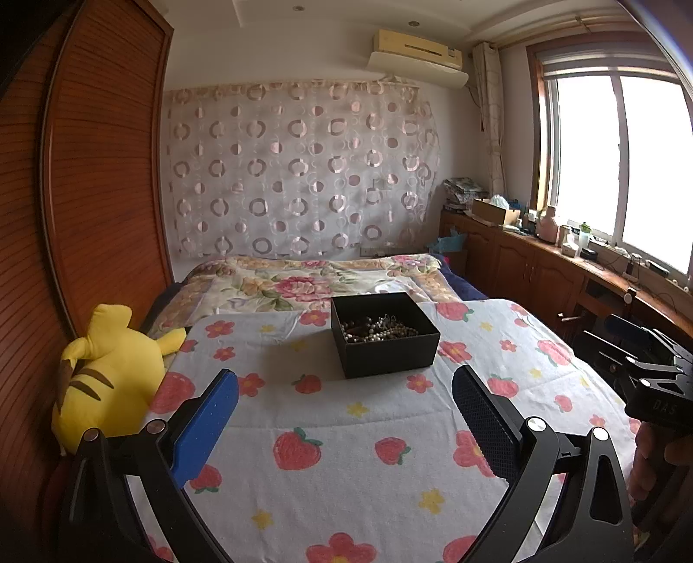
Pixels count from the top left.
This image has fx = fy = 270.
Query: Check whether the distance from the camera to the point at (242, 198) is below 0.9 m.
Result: No
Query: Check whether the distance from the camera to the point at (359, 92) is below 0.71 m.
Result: No
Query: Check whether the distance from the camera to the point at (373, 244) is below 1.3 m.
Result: No
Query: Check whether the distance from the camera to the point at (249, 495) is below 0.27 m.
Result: Yes
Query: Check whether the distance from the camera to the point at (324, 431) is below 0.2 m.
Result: No
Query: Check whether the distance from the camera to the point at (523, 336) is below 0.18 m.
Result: No
